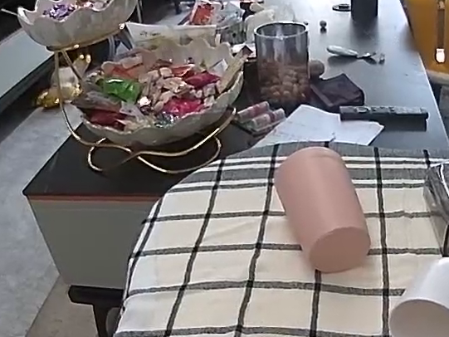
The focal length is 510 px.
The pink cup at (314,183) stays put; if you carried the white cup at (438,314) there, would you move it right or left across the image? left
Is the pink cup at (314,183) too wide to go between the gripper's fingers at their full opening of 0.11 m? No.
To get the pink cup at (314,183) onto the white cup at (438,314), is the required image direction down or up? down
